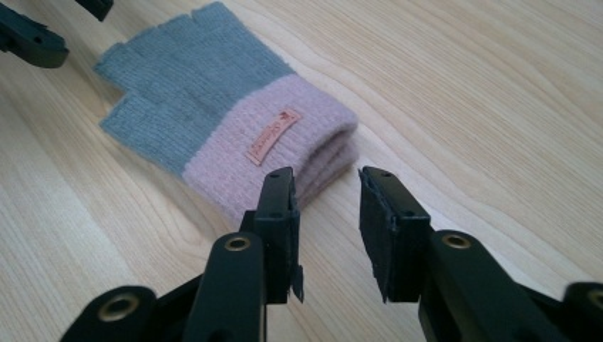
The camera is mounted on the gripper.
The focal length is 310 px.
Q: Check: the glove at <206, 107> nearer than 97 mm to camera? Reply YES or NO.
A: NO
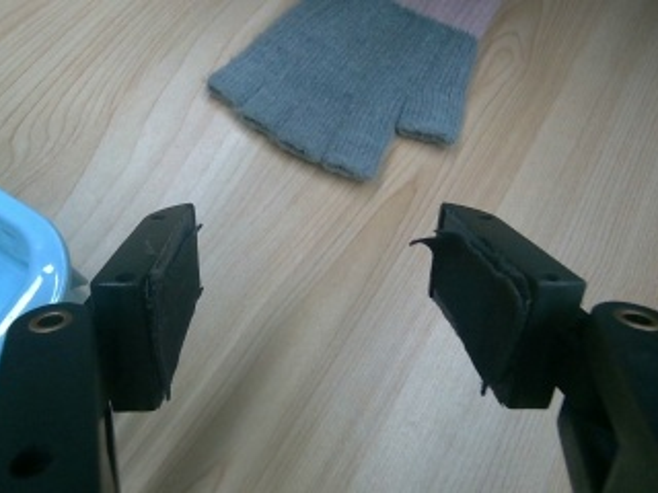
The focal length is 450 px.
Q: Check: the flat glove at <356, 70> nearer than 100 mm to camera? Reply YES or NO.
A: NO
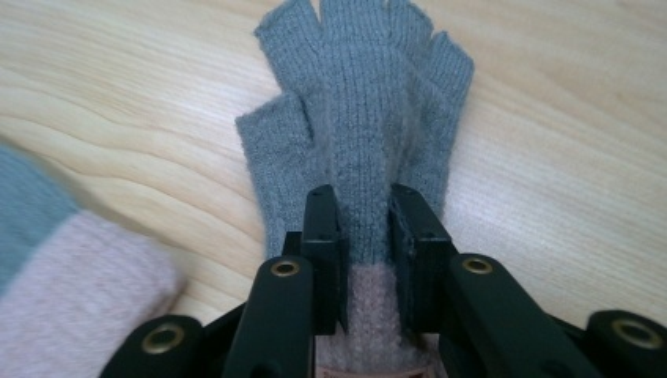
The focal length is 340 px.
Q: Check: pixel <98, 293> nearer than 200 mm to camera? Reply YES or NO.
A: YES
